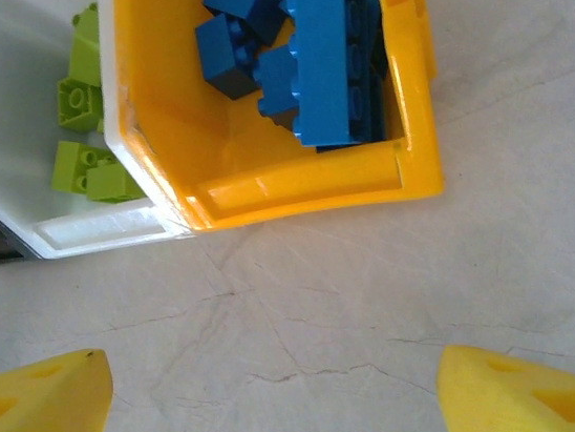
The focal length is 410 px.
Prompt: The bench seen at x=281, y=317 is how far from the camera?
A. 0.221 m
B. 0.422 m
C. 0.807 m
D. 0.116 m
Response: A. 0.221 m

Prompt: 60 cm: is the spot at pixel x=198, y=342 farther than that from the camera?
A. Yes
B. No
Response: B. No

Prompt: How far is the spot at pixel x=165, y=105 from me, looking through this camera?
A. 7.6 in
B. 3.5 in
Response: A. 7.6 in

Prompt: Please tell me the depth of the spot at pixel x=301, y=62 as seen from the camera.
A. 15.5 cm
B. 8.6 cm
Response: A. 15.5 cm

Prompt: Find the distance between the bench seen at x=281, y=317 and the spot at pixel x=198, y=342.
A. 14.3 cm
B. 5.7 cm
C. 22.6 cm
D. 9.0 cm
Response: B. 5.7 cm

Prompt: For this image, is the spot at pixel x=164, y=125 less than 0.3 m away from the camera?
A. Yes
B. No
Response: A. Yes

